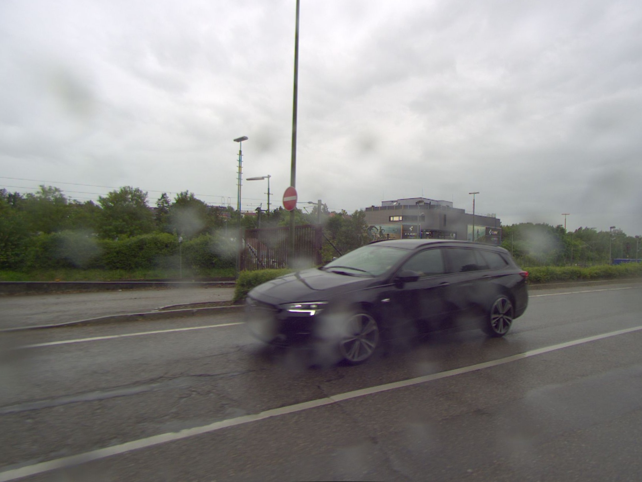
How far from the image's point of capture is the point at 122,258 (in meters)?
46.2

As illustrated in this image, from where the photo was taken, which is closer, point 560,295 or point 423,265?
point 423,265

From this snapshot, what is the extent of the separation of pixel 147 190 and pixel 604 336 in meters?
57.1

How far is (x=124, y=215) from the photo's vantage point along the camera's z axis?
168 feet

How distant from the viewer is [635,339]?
596 cm

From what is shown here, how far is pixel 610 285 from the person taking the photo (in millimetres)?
12716

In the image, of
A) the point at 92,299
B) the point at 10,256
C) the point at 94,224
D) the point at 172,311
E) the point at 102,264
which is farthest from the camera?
the point at 94,224

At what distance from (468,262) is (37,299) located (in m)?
8.97

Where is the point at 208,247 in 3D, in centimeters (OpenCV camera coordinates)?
(-1434, 81, 5131)

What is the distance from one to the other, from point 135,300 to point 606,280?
1543cm

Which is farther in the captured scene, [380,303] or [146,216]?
[146,216]

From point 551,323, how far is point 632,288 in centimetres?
700

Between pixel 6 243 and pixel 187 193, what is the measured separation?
2259 cm

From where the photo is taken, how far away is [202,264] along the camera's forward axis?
51.4 meters

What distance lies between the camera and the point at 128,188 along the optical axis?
5435 cm

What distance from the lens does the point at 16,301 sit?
28.7ft

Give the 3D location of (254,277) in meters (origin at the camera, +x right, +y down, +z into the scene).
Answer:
(-1.44, 0.77, 8.65)

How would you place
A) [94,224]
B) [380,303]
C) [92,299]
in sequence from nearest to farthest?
1. [380,303]
2. [92,299]
3. [94,224]

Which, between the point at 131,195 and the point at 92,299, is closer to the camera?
the point at 92,299

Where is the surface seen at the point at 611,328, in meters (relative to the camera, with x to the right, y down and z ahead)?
(4.96, 1.44, 6.47)

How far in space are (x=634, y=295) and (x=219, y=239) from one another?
47.5 metres

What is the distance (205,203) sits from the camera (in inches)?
2384

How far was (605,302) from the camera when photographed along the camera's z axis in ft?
29.4
